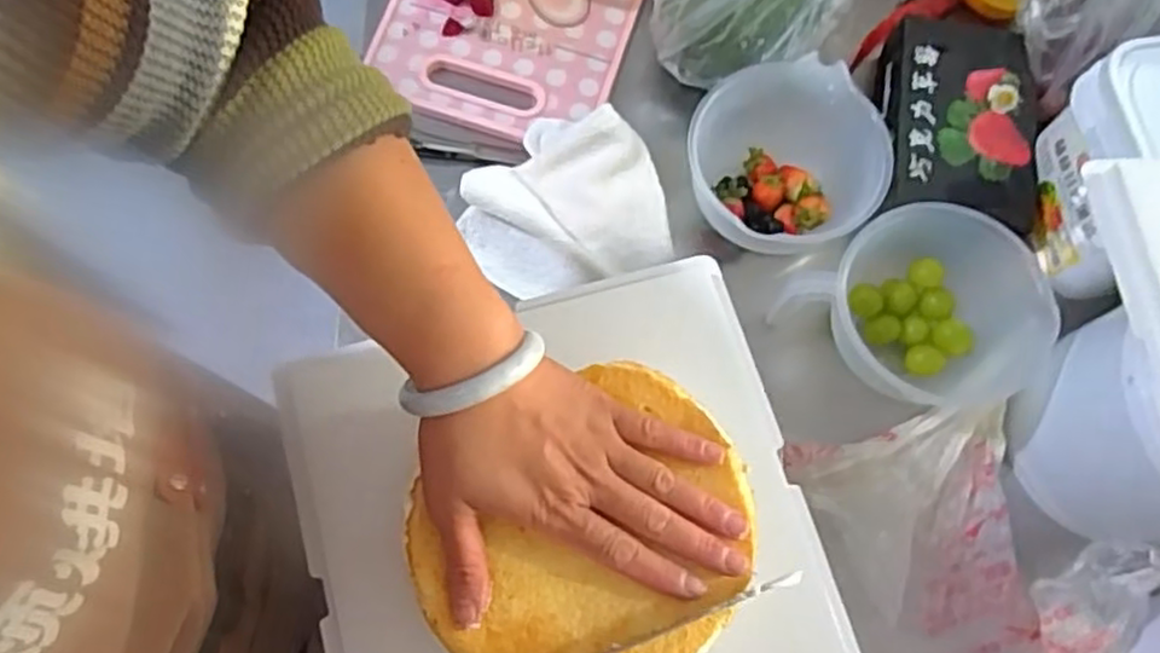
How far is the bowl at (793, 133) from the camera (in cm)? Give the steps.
Edge pixels: (688, 157), (893, 157)
True size: about 17.5 cm
Apparent size = 893 - 688 = 205 px
Focal length: about 800 px
Depth = focal length * true size / apparent size = 800 * 17.5 / 205 = 68.3 cm
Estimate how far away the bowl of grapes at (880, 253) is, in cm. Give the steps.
Edge pixels: (797, 271), (999, 405)
True size: about 19.1 cm
Apparent size = sqrt((999 - 797)^2 + (405 - 271)^2) = 242 px
Depth = focal length * true size / apparent size = 800 * 19.1 / 242 = 63.1 cm
